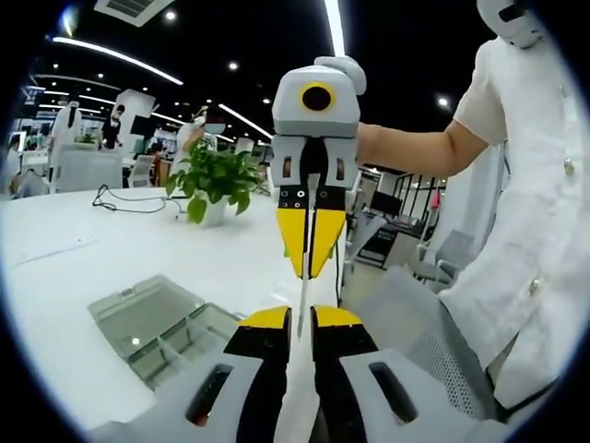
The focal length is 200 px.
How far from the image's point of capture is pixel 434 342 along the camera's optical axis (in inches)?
5.89

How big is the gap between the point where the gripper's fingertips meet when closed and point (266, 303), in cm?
27.0

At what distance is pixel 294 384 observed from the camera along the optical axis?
18.6 cm

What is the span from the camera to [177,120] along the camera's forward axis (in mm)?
4119

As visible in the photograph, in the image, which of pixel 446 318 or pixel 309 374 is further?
pixel 309 374

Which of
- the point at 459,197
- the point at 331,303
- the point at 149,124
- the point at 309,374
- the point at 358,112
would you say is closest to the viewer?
the point at 358,112

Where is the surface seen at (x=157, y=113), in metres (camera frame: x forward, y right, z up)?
(3.561, -3.804, 2.875)

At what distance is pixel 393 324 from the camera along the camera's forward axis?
8.95 inches

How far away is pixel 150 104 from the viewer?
3235 mm

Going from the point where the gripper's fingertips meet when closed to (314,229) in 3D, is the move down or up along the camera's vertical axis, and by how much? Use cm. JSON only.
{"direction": "up", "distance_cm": 5.3}

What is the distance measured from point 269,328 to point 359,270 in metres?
2.661

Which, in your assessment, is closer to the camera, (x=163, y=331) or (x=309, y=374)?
(x=163, y=331)

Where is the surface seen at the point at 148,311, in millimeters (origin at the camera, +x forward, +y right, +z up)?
(193, -215, -130)

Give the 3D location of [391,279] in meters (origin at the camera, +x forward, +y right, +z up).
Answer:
(0.301, 0.161, -0.102)

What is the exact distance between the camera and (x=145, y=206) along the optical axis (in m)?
0.632

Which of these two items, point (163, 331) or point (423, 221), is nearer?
point (163, 331)

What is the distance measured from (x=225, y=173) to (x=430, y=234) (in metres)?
2.963

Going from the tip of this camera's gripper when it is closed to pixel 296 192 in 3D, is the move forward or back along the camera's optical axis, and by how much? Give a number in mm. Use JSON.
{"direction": "forward", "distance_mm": 29}

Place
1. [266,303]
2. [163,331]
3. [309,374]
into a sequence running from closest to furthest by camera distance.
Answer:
[163,331]
[309,374]
[266,303]

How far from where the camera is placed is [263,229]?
0.834m

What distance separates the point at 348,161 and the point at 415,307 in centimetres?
21.6

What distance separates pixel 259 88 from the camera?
3.483 meters

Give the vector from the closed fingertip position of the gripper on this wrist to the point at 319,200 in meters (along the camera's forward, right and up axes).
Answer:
(0.022, 0.011, 0.073)

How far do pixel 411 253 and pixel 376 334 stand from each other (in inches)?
112.23

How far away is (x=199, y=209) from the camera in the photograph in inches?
23.24

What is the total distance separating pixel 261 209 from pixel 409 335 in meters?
1.161

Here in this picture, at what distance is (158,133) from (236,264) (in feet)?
17.451
